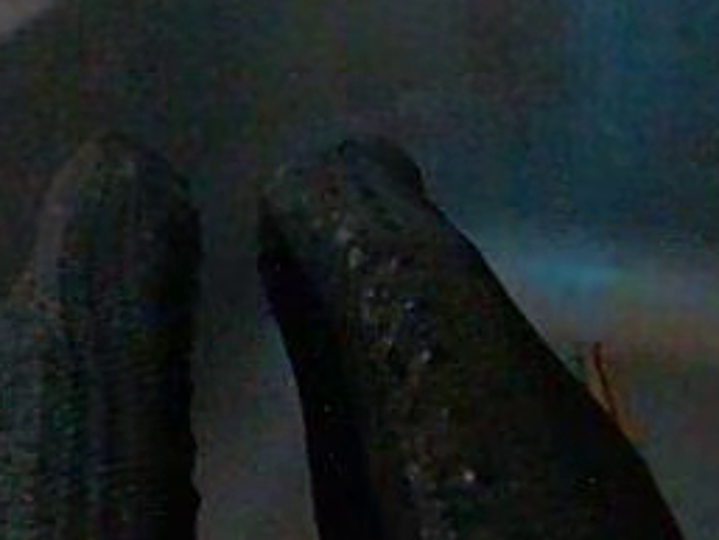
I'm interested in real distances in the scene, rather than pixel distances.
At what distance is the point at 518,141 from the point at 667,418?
9.5cm

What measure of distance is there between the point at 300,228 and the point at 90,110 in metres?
0.189

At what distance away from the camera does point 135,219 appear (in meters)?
0.082

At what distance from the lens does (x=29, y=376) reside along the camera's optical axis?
0.217ft

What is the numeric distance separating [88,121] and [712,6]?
0.610ft

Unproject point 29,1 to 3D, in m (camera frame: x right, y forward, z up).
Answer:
(-0.078, 0.250, 0.063)

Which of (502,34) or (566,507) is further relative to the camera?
(502,34)

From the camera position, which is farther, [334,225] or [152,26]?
[152,26]

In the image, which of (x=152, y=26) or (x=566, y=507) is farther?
(x=152, y=26)

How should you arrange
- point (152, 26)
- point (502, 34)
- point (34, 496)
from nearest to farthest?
1. point (34, 496)
2. point (152, 26)
3. point (502, 34)

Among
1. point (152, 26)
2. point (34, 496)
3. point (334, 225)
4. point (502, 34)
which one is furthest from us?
point (502, 34)

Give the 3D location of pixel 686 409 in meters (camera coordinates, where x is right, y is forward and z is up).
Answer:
(0.097, 0.370, -0.041)

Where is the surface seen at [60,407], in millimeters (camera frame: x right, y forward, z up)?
(-17, 64, -8)

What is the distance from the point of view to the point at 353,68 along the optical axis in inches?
13.39

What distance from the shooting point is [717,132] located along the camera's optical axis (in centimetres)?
35.6

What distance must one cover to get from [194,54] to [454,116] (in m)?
0.096

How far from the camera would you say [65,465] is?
0.062 m

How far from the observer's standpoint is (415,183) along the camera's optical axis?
9.4 centimetres

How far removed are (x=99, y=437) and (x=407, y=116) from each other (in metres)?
0.299

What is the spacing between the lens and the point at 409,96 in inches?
13.84

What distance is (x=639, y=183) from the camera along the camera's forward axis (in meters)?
0.370

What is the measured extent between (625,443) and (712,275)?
32.4 cm

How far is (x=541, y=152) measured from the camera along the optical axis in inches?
14.48
